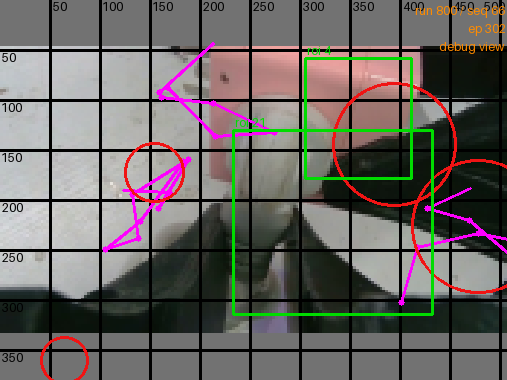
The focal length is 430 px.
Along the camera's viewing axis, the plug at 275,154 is 114 mm out.
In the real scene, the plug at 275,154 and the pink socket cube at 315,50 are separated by 30 mm, point to point.
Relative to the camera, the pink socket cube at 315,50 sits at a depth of 114 mm.
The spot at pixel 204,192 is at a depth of 319 mm.
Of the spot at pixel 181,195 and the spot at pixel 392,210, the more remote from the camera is the spot at pixel 181,195.
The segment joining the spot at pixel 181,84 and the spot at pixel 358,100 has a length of 232 mm.
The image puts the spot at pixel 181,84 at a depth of 324 mm.
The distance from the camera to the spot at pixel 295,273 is 86 mm.
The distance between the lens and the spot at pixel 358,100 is 115 mm.
